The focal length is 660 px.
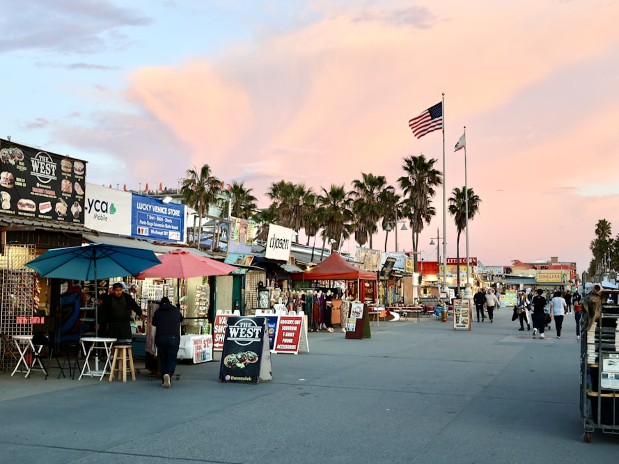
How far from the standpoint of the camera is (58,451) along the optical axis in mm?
6952

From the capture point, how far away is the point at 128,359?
498 inches

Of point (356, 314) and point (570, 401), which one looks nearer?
point (570, 401)

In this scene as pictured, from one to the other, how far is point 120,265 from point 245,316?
2761mm

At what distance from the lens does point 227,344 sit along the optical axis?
41.2 ft

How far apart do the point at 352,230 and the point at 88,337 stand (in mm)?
47289

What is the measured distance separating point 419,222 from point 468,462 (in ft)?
190

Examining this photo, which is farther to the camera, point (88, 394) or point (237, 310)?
point (237, 310)

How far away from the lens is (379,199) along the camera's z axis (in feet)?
203

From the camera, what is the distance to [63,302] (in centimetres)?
1632

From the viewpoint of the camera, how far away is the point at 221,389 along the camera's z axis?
11.4 metres

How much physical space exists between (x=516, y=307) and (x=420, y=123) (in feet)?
42.0

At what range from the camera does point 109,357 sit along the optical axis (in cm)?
1255

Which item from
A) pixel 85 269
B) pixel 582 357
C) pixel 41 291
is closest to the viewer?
pixel 582 357

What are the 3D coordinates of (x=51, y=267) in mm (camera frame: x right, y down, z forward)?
(-5130, 705, 13098)

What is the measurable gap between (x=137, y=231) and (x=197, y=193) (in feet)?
94.2

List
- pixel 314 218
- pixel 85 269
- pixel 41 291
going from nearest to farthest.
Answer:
pixel 85 269 → pixel 41 291 → pixel 314 218

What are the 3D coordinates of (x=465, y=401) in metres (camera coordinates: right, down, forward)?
(2.45, 2.67, 10.31)

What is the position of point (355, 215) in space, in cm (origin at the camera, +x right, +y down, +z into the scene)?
(423, -154, 6047)

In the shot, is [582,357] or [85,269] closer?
[582,357]

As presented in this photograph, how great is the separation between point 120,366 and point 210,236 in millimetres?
11581

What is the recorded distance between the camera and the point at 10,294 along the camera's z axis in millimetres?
13284

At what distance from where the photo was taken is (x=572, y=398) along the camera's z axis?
10.6m
